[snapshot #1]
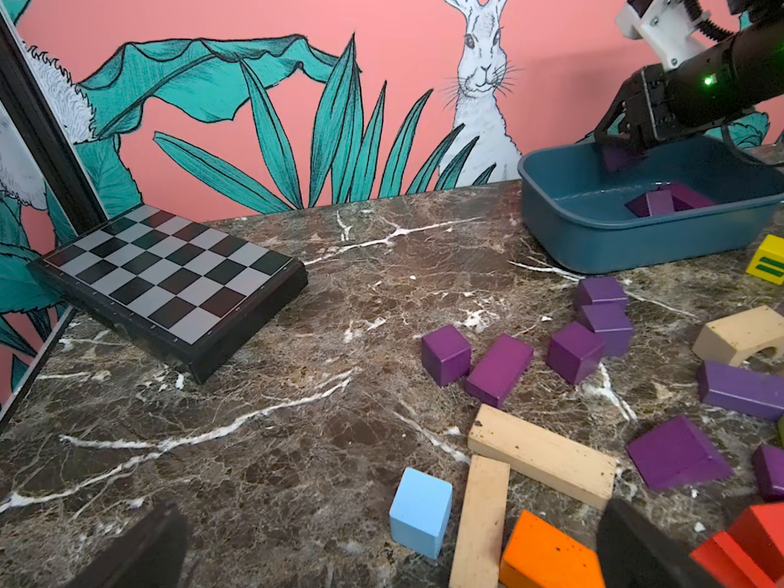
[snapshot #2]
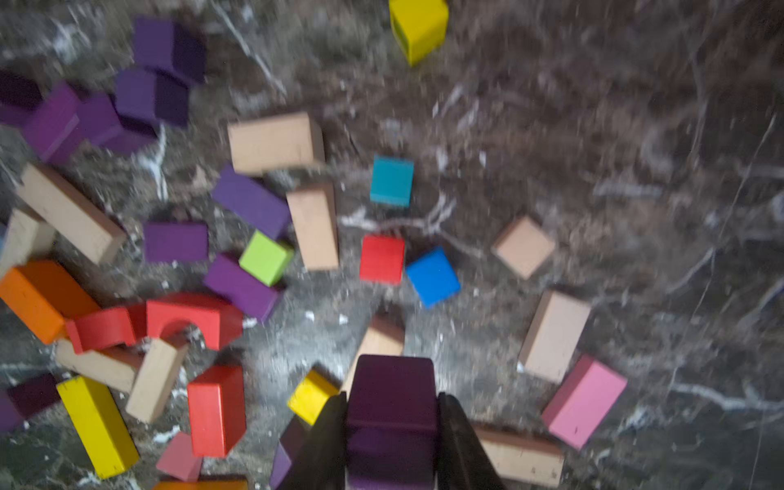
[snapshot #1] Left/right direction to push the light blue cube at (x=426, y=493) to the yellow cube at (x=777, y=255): right.
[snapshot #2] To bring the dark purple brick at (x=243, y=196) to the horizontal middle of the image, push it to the right.
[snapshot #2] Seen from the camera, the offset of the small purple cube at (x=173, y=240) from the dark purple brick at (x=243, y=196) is 6 cm left, 3 cm down and 1 cm forward.
